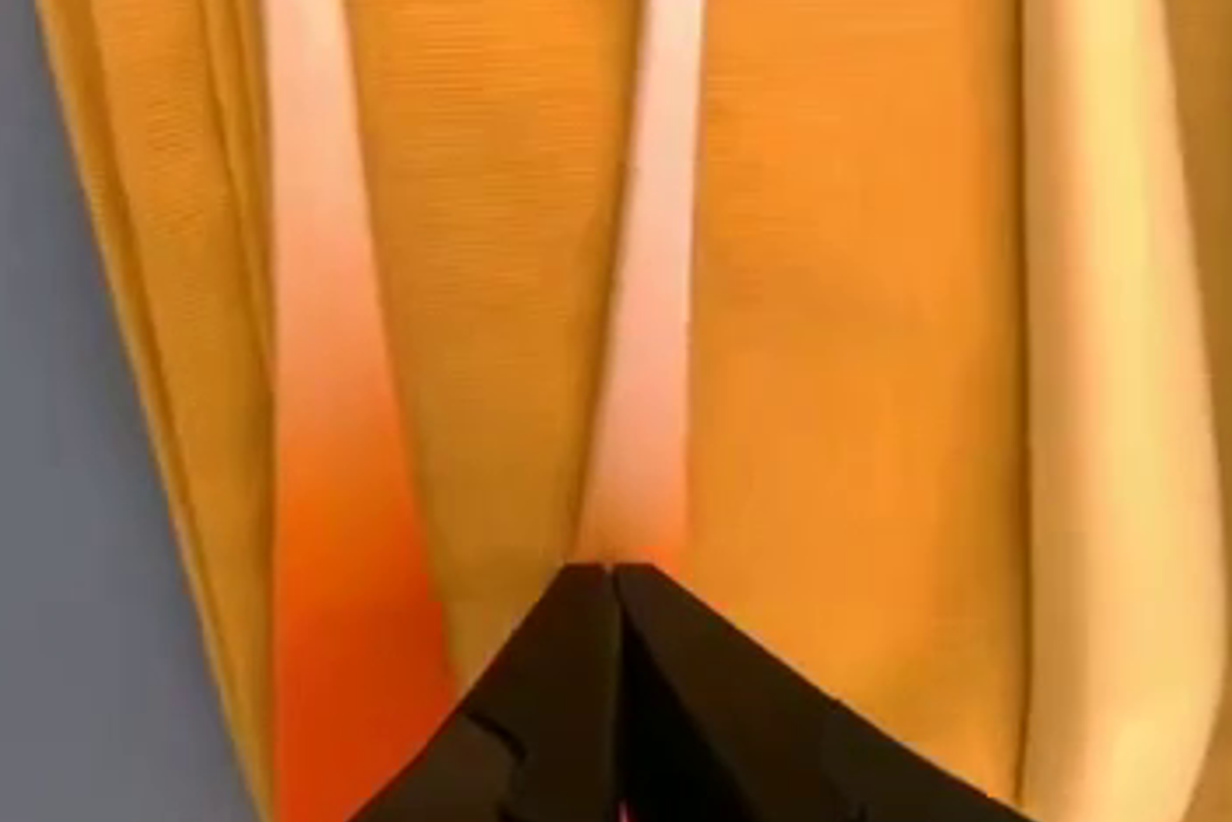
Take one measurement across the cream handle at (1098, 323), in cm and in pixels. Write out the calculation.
True span ≈ 1.8 cm
Endpoints: (1030, 323), (1202, 323)
Span in pixels = 1202 − 1030 = 172 px
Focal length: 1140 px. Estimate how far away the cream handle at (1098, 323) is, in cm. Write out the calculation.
Distance from the camera = focal length × true span ÷ span in pixels = 1140 × 1.8 ÷ 172 = 11.9 cm
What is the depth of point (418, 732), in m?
0.11
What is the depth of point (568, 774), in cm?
6.6
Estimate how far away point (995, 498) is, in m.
0.12
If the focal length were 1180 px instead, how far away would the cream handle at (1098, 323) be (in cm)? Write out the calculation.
Distance from the camera = focal length × true span ÷ span in pixels = 1180 × 1.8 ÷ 172 = 12.3 cm
